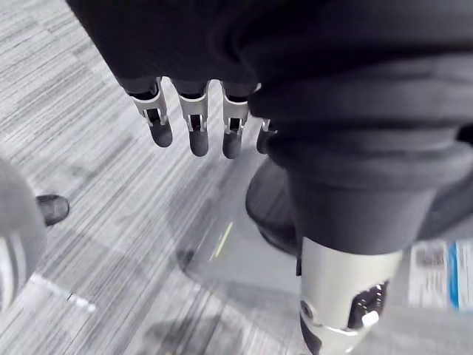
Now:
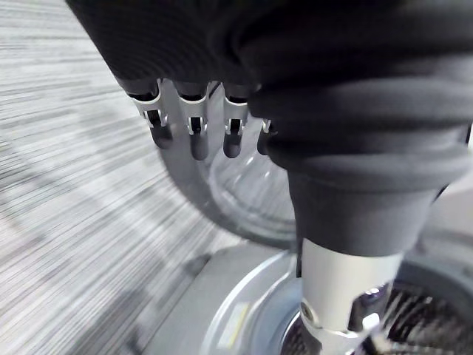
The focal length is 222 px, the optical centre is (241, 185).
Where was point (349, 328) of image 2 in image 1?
on the gripper
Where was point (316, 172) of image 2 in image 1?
on the gripper
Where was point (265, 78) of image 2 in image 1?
on the gripper
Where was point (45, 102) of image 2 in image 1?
[79, 36]
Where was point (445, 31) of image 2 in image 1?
on the gripper
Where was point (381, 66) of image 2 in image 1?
on the gripper
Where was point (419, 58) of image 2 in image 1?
on the gripper
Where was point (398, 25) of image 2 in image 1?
on the gripper
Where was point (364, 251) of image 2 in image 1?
on the gripper
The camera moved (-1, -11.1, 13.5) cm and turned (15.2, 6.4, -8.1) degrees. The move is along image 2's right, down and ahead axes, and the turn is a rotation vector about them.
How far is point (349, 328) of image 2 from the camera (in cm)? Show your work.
Match in image 1: it moves with the camera, so can't triangulate
Depth by eye ≈ 9.9 cm
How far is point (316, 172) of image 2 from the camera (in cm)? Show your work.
Match in image 1: it moves with the camera, so can't triangulate
Depth by eye ≈ 6.0 cm
